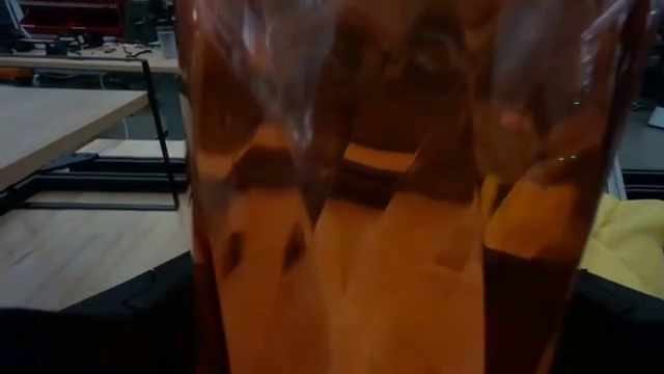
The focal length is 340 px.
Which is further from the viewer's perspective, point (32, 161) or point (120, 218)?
point (120, 218)

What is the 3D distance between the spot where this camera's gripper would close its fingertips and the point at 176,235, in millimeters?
339

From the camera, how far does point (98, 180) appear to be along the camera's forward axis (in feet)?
1.53

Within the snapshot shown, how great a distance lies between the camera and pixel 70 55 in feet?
5.21

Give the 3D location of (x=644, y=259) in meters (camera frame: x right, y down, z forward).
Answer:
(0.285, 0.063, 0.305)

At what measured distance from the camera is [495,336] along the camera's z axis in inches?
2.78

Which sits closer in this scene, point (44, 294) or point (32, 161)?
point (32, 161)

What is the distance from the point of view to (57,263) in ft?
1.12

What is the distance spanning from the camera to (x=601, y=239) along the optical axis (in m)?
0.32

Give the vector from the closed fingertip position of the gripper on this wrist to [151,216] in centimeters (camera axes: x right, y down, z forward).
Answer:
(-24.0, 1.4, 31.1)

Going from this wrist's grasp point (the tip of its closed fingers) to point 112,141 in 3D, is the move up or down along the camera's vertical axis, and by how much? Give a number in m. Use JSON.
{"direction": "up", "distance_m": 0.108}

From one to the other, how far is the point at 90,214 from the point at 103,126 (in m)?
0.19

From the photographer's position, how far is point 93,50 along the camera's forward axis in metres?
1.70

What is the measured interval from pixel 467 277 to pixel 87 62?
199.8 centimetres

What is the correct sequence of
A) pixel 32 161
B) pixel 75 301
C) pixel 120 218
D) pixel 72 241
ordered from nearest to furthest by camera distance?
pixel 32 161 → pixel 75 301 → pixel 72 241 → pixel 120 218

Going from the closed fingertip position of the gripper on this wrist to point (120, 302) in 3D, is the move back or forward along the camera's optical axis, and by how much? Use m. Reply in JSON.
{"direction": "back", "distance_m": 0.050}

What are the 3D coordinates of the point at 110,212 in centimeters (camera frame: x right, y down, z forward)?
(-28.6, 2.8, 42.6)

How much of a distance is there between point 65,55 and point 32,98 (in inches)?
66.83

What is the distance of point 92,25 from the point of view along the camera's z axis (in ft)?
7.20

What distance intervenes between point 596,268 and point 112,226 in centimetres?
51.2

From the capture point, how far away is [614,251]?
30.9 centimetres

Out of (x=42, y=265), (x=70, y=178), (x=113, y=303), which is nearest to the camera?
(x=113, y=303)

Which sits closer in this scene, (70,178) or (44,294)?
(44,294)

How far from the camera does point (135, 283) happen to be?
0.07 metres

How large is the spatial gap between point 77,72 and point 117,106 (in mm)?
1696

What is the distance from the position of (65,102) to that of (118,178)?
0.17 metres

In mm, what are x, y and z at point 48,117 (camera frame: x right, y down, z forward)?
(-239, -60, 278)
